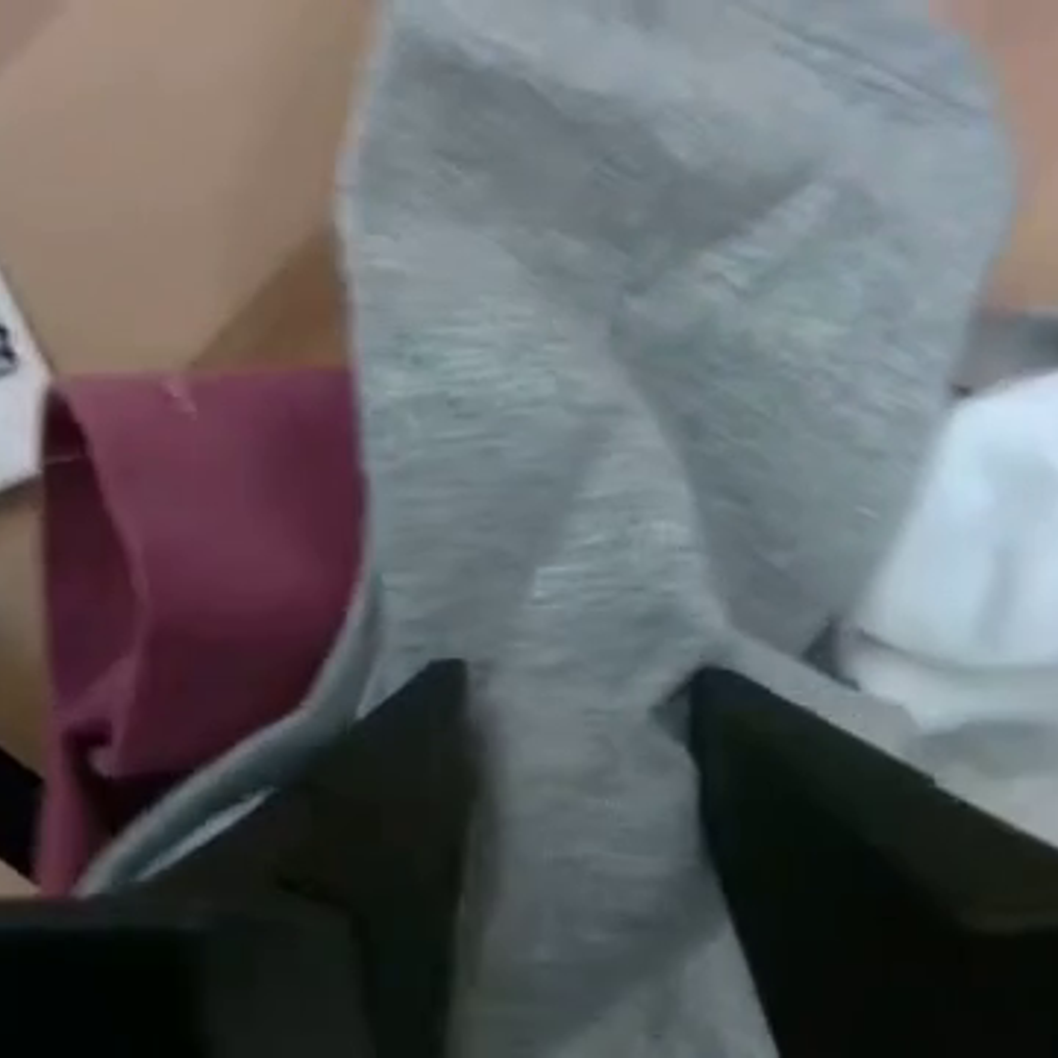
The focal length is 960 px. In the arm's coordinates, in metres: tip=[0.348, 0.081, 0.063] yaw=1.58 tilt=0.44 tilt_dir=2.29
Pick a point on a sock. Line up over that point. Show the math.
Sock: at (650, 442)
Where the gripper would land: (584, 704)
Offset right in the image ≈ 0.010 m
Offset up in the image ≈ 0.030 m
Image right, in the arm's axes = (cos(yaw), sin(yaw)) = (cos(1.58), sin(1.58)) = (-0.009, 1.000)
Image up, in the arm's axes = (-sin(yaw), cos(yaw)) = (-1.000, -0.009)
Move = offset right × image right + offset up × image up = 0.010 × (-0.009, 1.000) + 0.030 × (-1.000, -0.009) = (-0.030, 0.010) m
Target = tip + move = (0.348, 0.081) + (-0.030, 0.010) = (0.318, 0.091) m
Length of the move = √((-0.030)² + 0.010²) = 0.032 m
Lined up before moving (within 0.02 m)? 0.032 ≥ 0.02, so no
